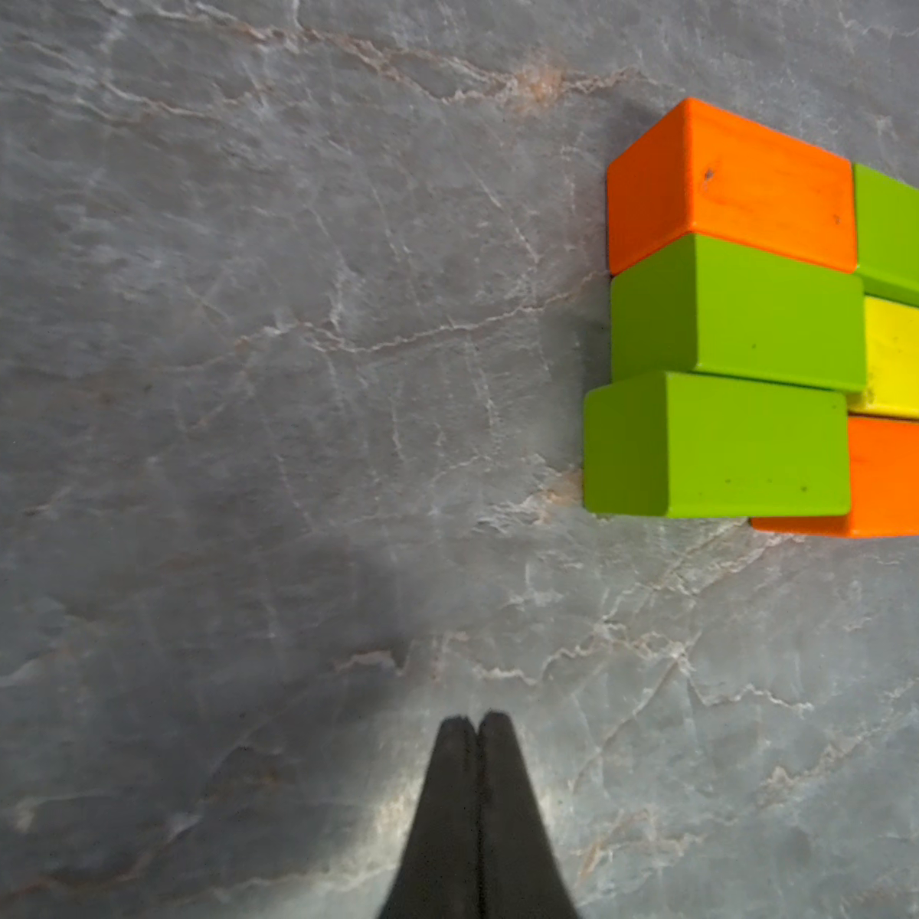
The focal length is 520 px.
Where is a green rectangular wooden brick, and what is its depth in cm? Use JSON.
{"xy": [916, 234], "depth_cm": 14.9}
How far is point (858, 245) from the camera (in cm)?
13.8
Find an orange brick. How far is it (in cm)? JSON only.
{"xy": [717, 177], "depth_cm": 11.8}
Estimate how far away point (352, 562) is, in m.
0.11
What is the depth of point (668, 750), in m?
0.14
